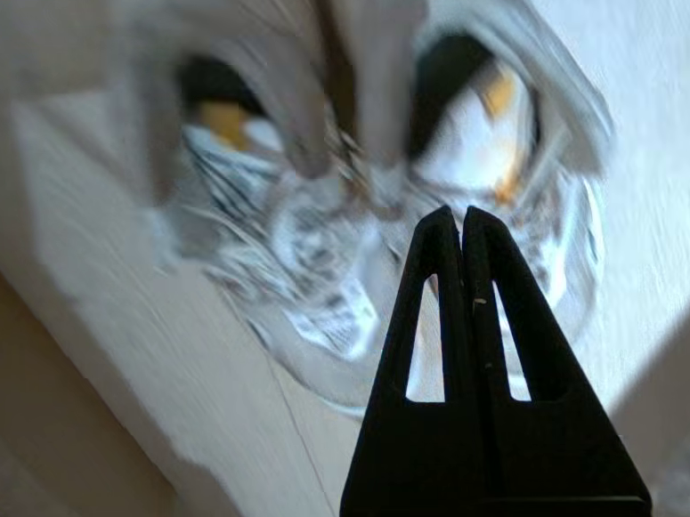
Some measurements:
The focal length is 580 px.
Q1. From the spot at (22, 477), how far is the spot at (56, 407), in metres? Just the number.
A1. 0.056

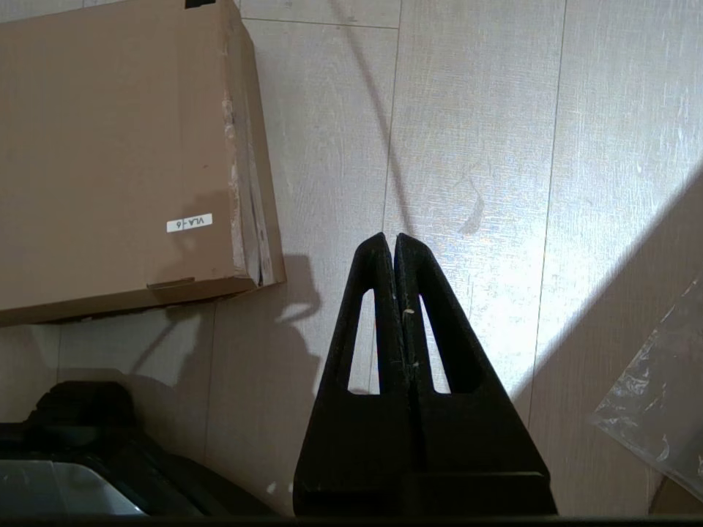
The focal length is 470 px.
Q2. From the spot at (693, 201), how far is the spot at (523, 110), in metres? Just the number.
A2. 0.252

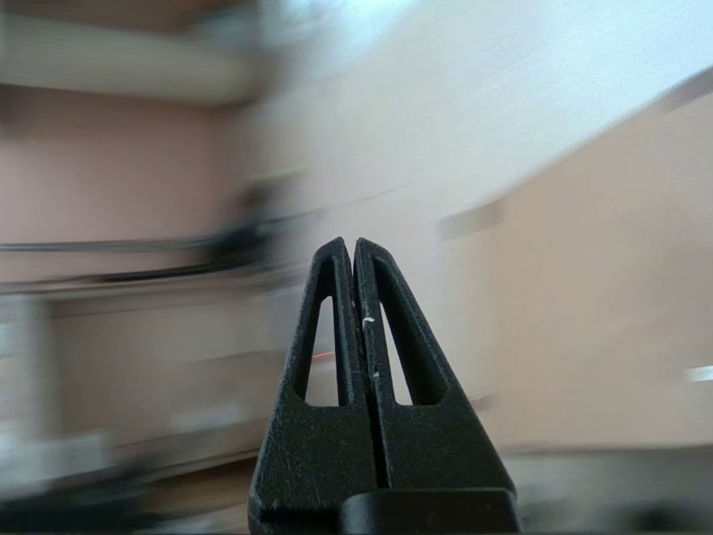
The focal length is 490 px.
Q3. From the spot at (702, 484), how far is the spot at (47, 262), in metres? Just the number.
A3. 1.477

